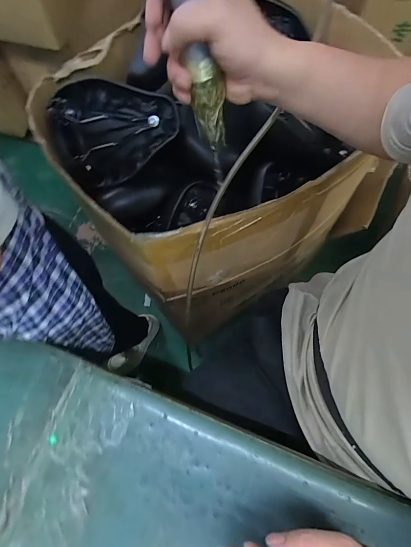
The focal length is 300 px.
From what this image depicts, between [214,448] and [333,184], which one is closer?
[214,448]

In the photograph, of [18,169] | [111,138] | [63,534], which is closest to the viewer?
[63,534]

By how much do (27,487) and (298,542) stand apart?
1.013 feet

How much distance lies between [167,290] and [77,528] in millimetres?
361

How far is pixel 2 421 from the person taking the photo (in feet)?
1.27

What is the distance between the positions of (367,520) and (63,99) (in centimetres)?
76.4

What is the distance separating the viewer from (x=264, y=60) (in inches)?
10.68

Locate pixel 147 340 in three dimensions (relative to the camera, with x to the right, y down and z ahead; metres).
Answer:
(-0.221, 0.256, 1.140)

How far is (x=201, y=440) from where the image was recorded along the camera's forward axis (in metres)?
0.38

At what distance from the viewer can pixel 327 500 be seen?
1.126ft

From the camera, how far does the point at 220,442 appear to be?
390 millimetres

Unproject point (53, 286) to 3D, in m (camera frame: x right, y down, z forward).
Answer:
(-0.206, 0.018, 0.406)

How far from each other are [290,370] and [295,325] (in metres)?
0.07

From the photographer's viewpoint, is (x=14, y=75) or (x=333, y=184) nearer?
(x=333, y=184)

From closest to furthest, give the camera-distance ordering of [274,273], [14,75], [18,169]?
1. [274,273]
2. [14,75]
3. [18,169]

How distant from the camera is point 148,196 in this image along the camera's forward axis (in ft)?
2.13

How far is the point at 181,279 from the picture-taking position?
1.797 ft

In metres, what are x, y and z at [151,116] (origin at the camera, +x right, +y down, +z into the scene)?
(-0.101, -0.291, 0.553)

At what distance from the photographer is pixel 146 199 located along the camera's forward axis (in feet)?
2.13

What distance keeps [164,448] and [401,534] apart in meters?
0.27

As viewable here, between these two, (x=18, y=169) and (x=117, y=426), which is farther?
(x=18, y=169)

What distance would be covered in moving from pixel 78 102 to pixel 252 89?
418 mm

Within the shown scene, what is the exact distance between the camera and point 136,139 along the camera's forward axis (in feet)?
1.91
